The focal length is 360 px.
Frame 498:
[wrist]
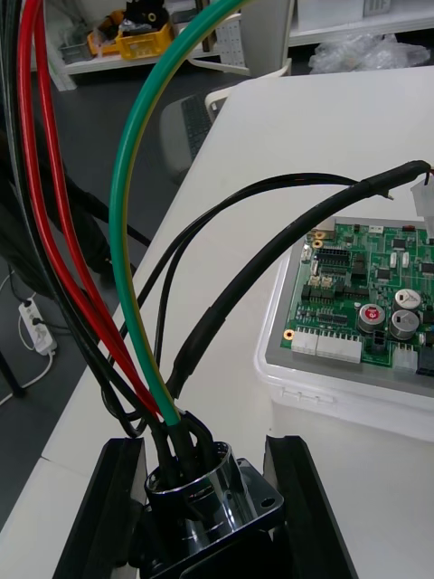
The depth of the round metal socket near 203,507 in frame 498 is 8 cm.
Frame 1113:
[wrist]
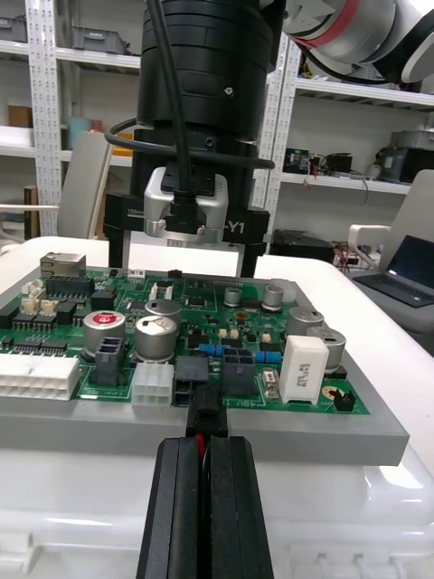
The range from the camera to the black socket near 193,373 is 13 cm.
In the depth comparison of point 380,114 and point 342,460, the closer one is point 342,460.
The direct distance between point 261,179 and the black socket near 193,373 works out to 237 cm.
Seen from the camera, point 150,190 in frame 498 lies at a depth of 204 cm.
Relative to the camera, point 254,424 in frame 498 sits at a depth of 39 cm.
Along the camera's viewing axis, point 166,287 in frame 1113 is 23 cm out.
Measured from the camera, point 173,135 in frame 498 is 144 cm away.
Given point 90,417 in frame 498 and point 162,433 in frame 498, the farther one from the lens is point 90,417 in frame 498.
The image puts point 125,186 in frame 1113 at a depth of 247 cm.
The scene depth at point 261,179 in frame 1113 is 235 cm.
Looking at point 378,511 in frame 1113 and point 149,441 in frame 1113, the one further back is point 378,511 in frame 1113.
